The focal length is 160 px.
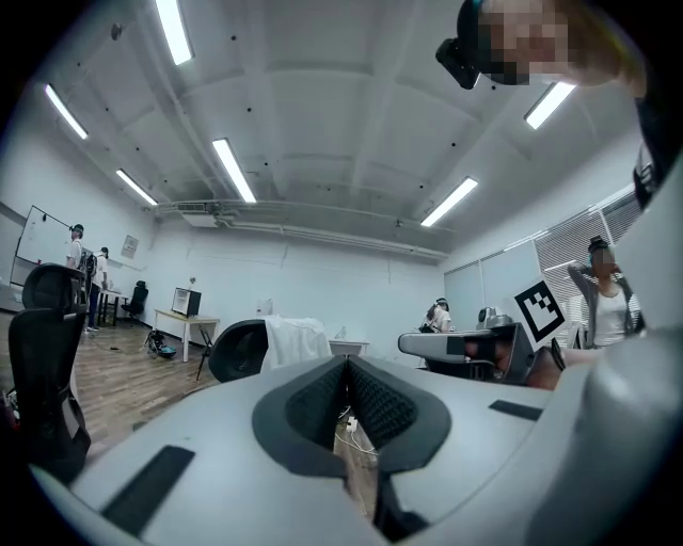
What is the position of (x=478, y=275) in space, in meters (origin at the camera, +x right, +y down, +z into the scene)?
(2.662, 0.021, 2.616)

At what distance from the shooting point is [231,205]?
3.130 meters

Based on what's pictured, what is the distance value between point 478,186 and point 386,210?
2070 millimetres

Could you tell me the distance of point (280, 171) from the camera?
2.795 meters

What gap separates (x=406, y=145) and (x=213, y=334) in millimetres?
5112

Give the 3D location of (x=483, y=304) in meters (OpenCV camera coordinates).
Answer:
(2.617, 0.556, 2.404)

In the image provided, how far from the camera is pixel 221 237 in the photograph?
3398 mm

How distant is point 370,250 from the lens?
12.519 ft

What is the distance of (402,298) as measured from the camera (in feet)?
11.809

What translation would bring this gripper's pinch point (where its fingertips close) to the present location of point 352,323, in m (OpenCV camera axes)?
(0.203, 0.991, 3.220)

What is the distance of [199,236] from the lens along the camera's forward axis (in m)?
3.301

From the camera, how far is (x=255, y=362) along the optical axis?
357 mm

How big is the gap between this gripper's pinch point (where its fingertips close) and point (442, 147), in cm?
321.9

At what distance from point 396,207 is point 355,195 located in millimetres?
1006

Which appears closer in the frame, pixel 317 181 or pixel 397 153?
pixel 397 153

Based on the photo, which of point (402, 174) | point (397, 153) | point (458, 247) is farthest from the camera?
point (458, 247)

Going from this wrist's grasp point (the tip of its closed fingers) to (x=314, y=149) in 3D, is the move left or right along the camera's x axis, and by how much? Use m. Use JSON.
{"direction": "left", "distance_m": 0.504}

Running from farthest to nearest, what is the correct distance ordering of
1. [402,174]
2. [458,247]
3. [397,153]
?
[458,247]
[402,174]
[397,153]

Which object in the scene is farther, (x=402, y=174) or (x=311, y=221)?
(x=311, y=221)

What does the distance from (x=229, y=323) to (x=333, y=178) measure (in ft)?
12.277

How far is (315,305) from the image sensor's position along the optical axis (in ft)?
10.940

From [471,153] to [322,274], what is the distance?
358.4 centimetres

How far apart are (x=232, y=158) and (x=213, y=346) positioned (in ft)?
7.595

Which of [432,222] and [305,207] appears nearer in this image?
[432,222]

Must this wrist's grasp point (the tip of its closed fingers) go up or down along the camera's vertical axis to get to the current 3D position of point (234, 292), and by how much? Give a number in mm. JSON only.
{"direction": "down", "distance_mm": 346}

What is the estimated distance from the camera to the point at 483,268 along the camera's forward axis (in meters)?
2.502

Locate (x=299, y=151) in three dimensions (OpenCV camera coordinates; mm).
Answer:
(-772, -2190, 2414)
